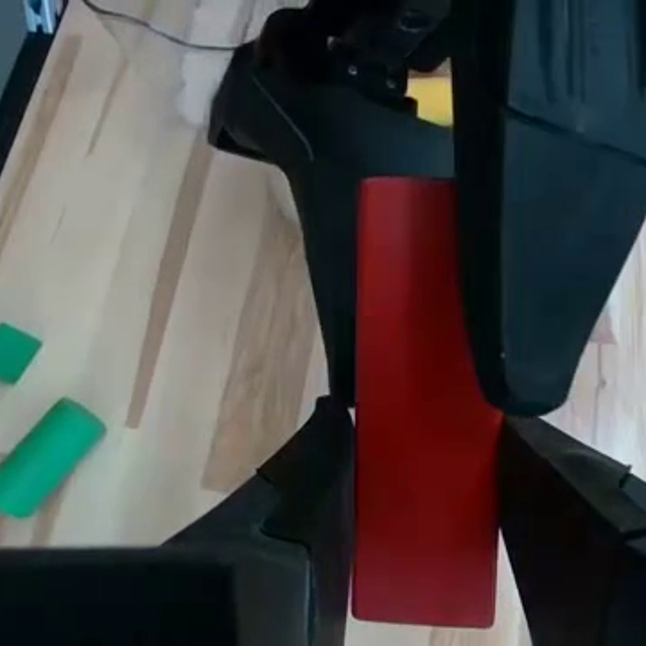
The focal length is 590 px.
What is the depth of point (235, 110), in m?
0.151
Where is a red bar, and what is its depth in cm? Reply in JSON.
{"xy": [426, 415], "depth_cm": 9.7}
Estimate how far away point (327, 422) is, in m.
0.095
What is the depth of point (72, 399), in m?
0.339
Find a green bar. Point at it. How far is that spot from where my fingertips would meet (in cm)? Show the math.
Where the fingertips would meet: at (425, 427), depth ~ 10.9 cm
Green bar: at (60, 440), depth ~ 30.7 cm
Ahead = object depth - fingertip depth = 30.7 - 10.9 = 19.8 cm
Right of the fingertips ~ -17.3 cm
Down from the fingertips ~ 4.1 cm
Total distance = sqrt(ahead**2 + right**2 + down**2) = sqrt(19.8**2 + (-17.3)**2 + 4.1**2) = 26.6 cm
